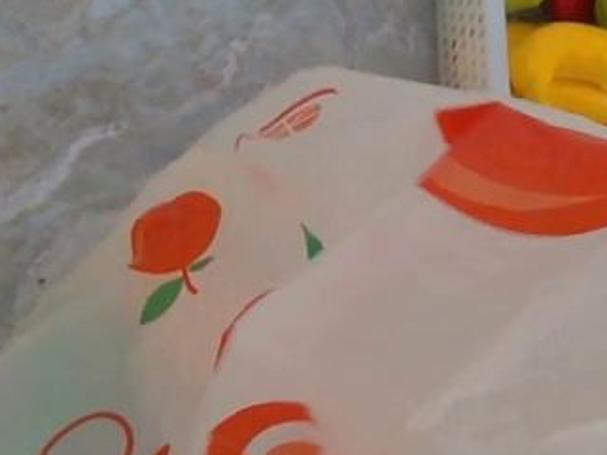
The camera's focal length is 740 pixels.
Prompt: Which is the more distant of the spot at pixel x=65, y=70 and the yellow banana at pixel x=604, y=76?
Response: The yellow banana at pixel x=604, y=76

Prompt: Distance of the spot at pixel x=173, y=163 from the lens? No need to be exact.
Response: About 40 cm

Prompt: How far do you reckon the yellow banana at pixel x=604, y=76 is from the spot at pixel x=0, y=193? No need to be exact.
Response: About 37 cm

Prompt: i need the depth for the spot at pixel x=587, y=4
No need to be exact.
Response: About 50 cm

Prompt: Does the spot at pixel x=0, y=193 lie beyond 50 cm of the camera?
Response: No

